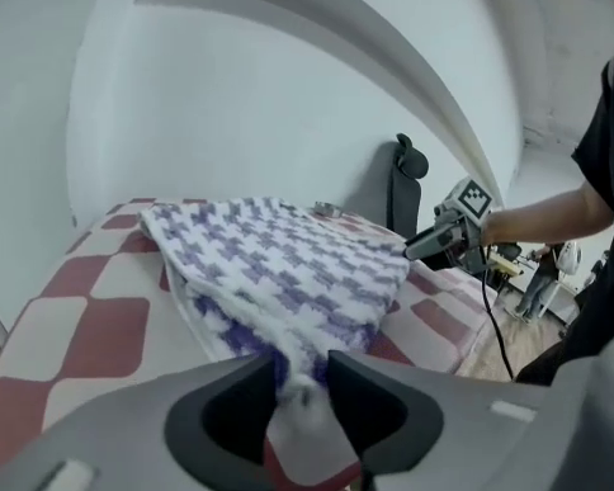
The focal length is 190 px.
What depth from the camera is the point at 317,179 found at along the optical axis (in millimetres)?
721

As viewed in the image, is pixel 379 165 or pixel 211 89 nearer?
pixel 211 89

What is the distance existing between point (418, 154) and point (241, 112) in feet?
2.691

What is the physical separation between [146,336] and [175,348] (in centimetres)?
2.7

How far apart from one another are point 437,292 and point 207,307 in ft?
1.112

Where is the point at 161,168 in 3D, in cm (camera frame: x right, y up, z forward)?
(-40.3, 22.4, 43.9)

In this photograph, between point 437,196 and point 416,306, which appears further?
point 437,196

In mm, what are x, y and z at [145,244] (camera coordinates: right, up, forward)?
(-228, 5, 220)

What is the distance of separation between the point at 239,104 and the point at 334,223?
45.1 centimetres

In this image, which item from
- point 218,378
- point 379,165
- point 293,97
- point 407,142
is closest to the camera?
point 218,378

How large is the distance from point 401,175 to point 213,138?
742 mm

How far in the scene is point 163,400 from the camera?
0.146ft

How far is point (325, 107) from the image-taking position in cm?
60.3

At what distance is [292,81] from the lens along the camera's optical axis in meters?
0.512

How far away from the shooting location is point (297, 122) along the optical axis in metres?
0.584

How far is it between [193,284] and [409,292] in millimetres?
283

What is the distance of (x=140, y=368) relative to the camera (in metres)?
0.086

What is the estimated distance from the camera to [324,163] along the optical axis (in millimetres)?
703

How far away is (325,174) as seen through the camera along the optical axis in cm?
72.8

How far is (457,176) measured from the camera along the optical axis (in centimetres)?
133.1

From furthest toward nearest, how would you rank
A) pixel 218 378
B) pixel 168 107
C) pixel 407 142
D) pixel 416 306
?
pixel 407 142 → pixel 168 107 → pixel 416 306 → pixel 218 378

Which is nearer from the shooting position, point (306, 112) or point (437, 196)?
point (306, 112)

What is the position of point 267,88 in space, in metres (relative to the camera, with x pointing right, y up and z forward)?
(-0.115, 0.481, 0.488)
